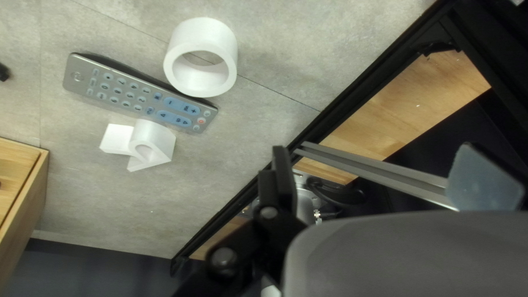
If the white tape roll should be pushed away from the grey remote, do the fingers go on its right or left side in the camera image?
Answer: left
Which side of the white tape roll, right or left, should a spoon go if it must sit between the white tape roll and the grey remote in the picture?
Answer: left
